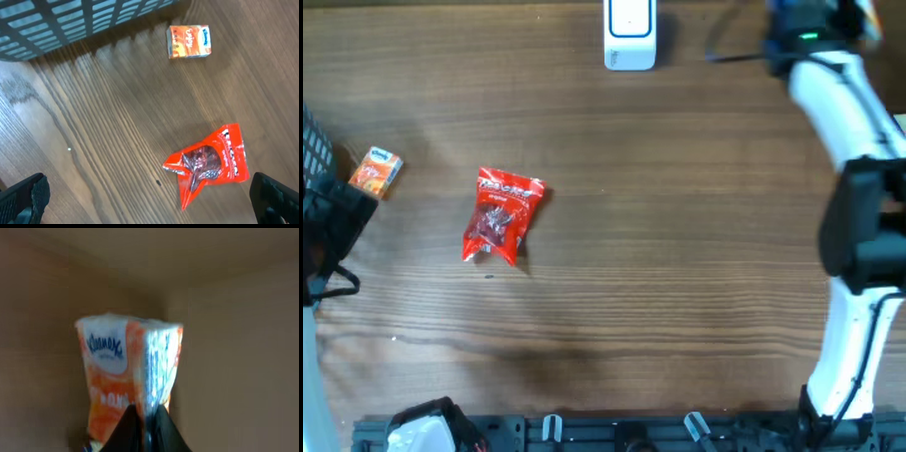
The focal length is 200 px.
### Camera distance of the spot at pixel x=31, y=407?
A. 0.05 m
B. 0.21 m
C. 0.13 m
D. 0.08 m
B. 0.21 m

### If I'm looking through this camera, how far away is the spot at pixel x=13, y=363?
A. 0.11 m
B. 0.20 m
B. 0.20 m

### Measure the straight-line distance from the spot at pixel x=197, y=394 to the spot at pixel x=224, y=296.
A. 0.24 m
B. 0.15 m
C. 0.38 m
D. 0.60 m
A. 0.24 m

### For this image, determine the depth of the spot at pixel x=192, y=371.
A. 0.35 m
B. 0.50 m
B. 0.50 m

